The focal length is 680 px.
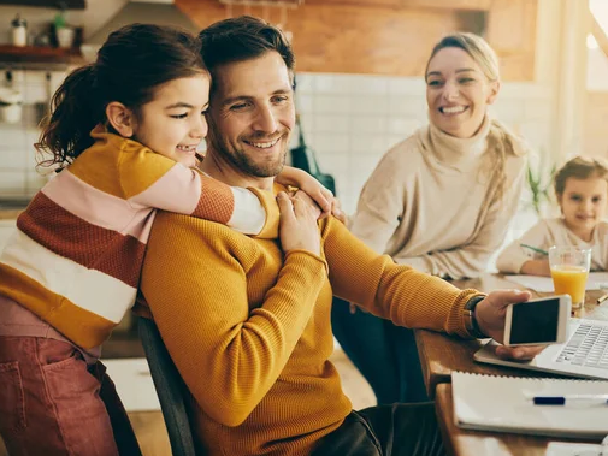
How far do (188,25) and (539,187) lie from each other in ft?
6.77

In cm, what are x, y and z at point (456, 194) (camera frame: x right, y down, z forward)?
(46, -10, 203)

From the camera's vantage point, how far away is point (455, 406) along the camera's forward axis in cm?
91

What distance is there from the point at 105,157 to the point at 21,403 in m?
0.43

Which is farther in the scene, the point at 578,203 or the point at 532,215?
the point at 532,215

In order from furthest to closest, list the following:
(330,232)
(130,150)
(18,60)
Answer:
(18,60), (330,232), (130,150)

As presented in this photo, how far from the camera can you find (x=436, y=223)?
2.03m

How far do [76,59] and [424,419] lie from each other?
8.99 ft

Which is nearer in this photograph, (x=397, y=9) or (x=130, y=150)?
(x=130, y=150)

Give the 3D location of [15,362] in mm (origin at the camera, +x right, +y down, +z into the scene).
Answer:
(-483, 225, 1122)

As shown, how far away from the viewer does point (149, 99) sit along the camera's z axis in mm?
1193

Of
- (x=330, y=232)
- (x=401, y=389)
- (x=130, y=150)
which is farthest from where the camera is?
(x=401, y=389)

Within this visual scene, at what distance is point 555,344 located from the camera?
1143 mm

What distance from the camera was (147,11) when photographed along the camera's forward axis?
3389 mm

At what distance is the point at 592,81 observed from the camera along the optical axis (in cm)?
382

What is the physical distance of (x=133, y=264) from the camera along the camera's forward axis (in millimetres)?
1093

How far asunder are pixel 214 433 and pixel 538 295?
0.94 meters

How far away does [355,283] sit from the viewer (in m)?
1.41

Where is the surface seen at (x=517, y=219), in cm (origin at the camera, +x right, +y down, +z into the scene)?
(123, -5, 392)

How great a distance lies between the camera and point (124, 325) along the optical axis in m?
3.22

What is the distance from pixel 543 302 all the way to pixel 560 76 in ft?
10.3

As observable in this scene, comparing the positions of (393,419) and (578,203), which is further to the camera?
(578,203)

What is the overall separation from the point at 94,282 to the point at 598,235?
1727 millimetres
